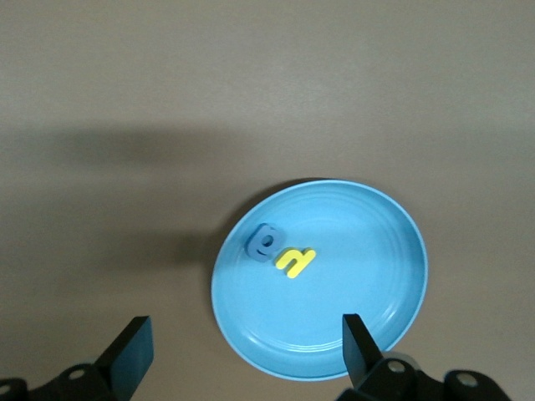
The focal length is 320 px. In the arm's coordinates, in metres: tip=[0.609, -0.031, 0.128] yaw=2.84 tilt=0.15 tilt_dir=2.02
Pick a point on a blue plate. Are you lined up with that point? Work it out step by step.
Blue plate: pixel (368, 276)
Where the gripper would land: (240, 241)
Error right in the image ≈ 0.122 m
Error up in the image ≈ -0.048 m
Image right, in the arm's axes = (cos(yaw), sin(yaw)) = (cos(2.84), sin(2.84)) = (-0.955, 0.297)
Image up, in the arm's axes = (-sin(yaw), cos(yaw)) = (-0.297, -0.955)
Move = error right * image right + error up * image up = 0.122 * (-0.955, 0.297) + (-0.048) * (-0.297, -0.955) = (-0.102, 0.082) m
Goal = tip + move = (0.609, -0.031) + (-0.102, 0.082) = (0.507, 0.051) m
Distance to move = sqrt((-0.102)^2 + 0.082^2) = 0.131 m
Lined up (within 0.02 m)? 0.131 >= 0.02, so no
